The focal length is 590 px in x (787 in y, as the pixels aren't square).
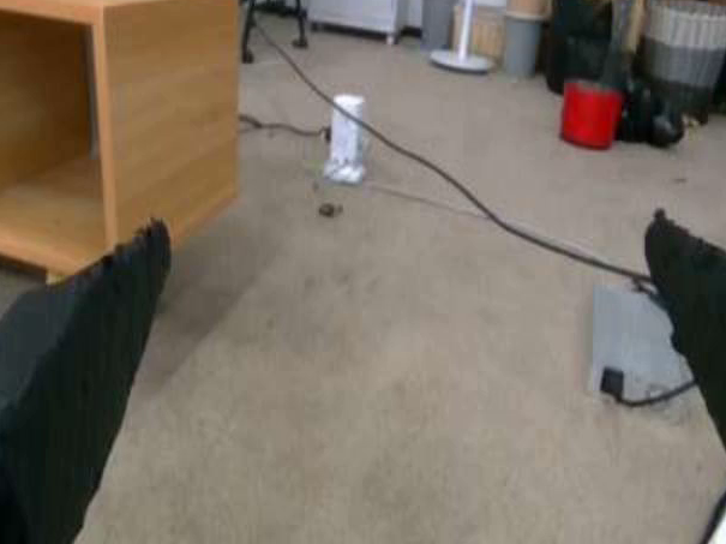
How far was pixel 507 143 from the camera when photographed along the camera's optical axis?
6.406 feet

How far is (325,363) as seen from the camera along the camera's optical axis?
2.956 feet

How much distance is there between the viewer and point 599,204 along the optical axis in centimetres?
157.1

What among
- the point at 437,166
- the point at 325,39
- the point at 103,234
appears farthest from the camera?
the point at 325,39

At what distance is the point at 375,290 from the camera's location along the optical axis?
108.8 centimetres

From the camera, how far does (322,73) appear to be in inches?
101.36

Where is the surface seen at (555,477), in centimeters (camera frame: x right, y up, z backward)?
(24.5, -19.6, -75.1)

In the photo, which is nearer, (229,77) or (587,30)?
(229,77)

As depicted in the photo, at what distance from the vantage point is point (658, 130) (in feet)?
6.825

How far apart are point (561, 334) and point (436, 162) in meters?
0.780

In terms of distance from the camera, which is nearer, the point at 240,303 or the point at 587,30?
the point at 240,303

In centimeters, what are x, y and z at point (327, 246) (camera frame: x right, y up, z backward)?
(-7.4, 4.0, -121.6)

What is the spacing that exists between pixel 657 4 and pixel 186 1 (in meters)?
2.306

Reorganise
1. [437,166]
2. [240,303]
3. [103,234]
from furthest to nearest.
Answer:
[437,166], [240,303], [103,234]

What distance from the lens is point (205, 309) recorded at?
38.87 inches

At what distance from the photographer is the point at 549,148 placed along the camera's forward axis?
197.1 cm

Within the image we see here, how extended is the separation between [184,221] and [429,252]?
1.899 feet

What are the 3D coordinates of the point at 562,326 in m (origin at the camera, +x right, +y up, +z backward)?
(0.355, -0.071, -1.044)

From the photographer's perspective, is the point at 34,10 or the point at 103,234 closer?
the point at 34,10

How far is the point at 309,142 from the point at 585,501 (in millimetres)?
1243

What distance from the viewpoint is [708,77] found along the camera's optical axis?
7.819 feet

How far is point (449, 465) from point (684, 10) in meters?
2.264

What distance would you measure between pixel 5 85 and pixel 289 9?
295.2cm
